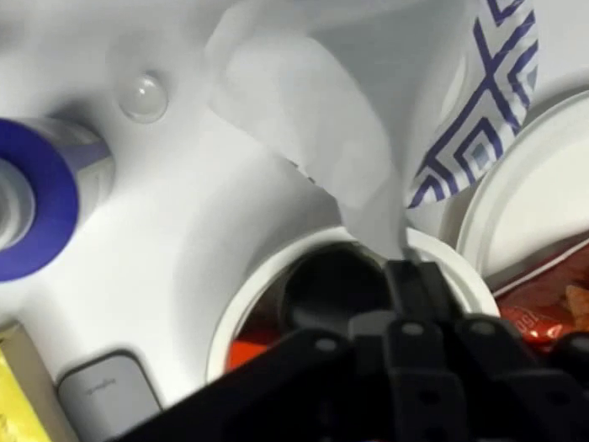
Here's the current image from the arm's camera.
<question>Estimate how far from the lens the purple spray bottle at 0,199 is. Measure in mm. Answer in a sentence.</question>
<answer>The purple spray bottle at 0,199 sits about 172 mm away.</answer>
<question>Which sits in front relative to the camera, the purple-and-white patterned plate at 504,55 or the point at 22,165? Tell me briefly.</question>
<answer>The point at 22,165.</answer>
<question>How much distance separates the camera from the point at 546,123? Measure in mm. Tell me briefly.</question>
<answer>Depth: 345 mm.</answer>
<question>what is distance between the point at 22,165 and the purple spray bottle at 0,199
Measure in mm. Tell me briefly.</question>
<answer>Around 21 mm.</answer>
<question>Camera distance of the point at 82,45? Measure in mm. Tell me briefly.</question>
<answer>305 mm or so.</answer>
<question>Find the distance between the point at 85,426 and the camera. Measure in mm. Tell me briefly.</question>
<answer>Somewhere near 331 mm.</answer>
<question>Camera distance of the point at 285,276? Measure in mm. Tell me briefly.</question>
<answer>Depth: 285 mm.</answer>
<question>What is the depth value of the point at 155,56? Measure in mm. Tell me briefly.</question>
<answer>312 mm or so.</answer>
